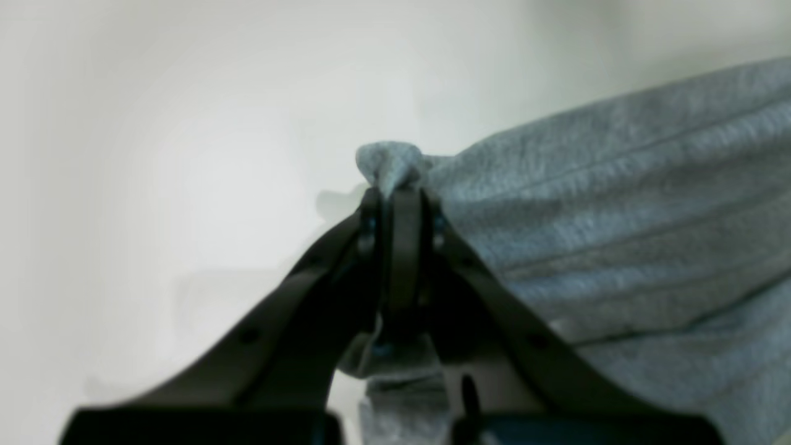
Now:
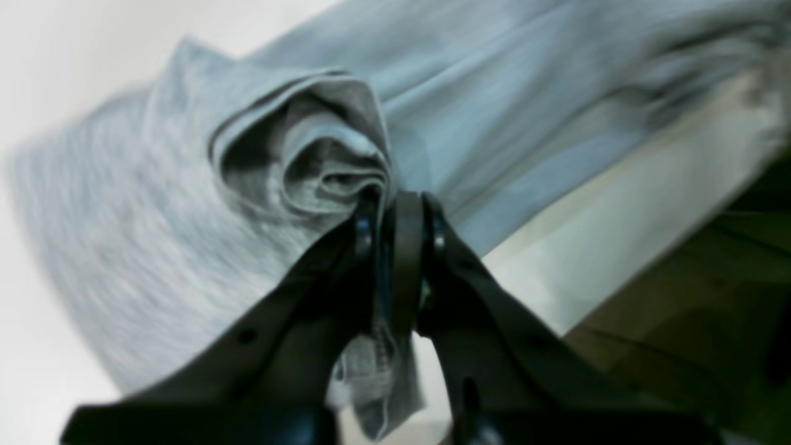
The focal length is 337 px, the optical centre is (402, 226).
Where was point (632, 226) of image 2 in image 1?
out of view
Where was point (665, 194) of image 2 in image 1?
out of view
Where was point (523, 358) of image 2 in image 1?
on the gripper
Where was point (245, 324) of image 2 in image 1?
on the gripper
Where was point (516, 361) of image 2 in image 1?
on the gripper
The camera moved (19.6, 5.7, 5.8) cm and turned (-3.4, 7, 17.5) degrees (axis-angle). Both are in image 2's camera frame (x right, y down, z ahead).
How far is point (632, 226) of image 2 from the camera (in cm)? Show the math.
Match in image 1: out of view, so can't triangulate
Depth by eye ≈ 22.8 cm
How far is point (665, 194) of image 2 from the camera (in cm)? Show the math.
Match in image 1: out of view, so can't triangulate
Depth by eye ≈ 23.5 cm
